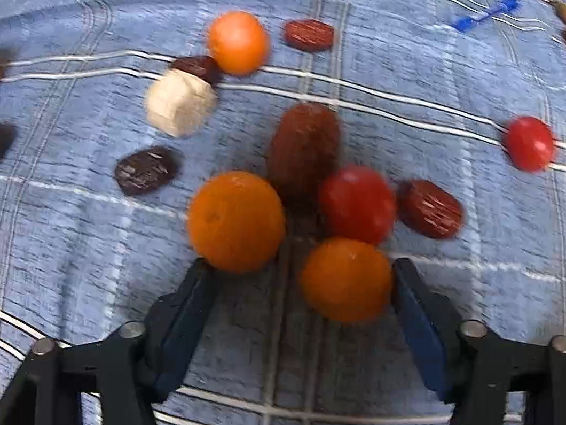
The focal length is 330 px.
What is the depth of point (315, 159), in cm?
12.5
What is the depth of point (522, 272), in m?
0.13
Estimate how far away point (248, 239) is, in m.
0.10
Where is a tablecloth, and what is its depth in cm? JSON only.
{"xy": [488, 293], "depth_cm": 12.7}
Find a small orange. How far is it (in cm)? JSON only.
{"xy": [346, 279], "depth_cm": 10.0}
